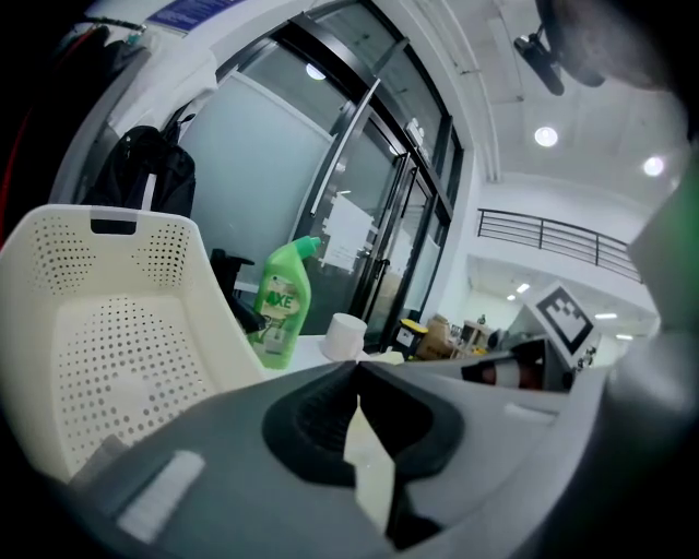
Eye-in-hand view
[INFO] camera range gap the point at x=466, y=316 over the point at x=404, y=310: 4.3 ft
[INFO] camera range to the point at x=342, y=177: 3.9 ft
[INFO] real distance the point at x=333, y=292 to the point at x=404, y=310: 5.1 ft
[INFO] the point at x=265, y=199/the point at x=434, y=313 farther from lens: the point at x=434, y=313
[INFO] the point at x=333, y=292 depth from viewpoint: 4.7 ft
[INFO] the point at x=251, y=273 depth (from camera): 3.2 ft
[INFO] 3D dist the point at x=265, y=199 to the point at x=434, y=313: 9.6 ft
